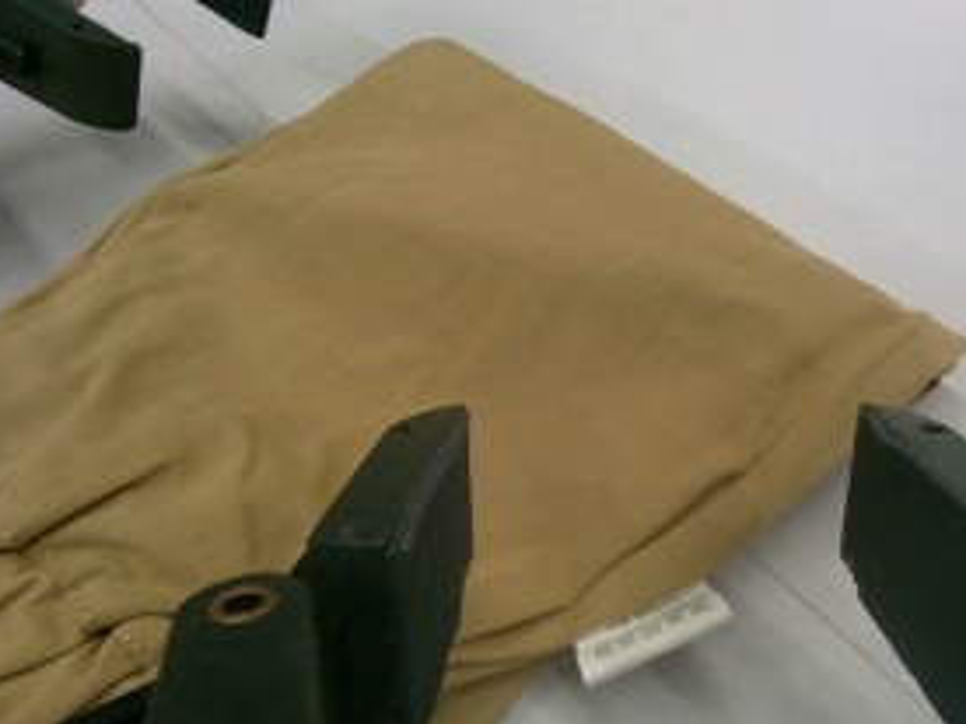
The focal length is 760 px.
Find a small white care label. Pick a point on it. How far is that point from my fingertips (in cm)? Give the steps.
Where the fingertips would meet: pixel (649, 477), depth ≈ 11.2 cm
Small white care label: pixel (652, 631), depth ≈ 13.8 cm
Forward = object depth - fingertip depth = 13.8 - 11.2 = 2.6 cm
Right of the fingertips ≈ 0.3 cm
Down from the fingertips ≈ 3.0 cm
Distance = √(forward² + right² + down²) = √(2.6² + 0.3² + 3.0²) = 4.0 cm
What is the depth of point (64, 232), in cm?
26.1
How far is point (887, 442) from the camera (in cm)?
9.1
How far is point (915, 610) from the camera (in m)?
0.09
